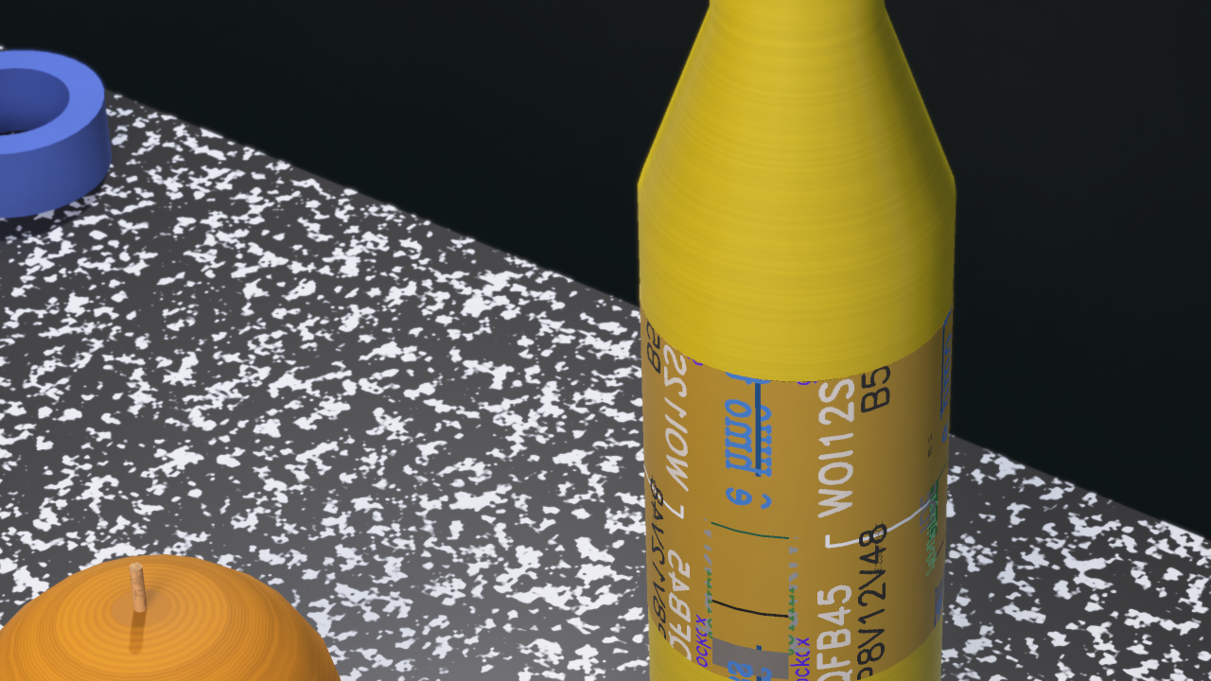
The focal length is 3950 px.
The z-distance from the camera to the surface at column 1007, row 340 is 52 inches.
The distance from the surface at column 6, row 125 to the surface at column 1172, row 5 is 15 inches.
The surface at column 6, row 125 lies at roughly 40 inches from the camera.
Seen from the camera, of the surface at column 1172, row 5 and the surface at column 525, row 174 the further one is the surface at column 525, row 174.
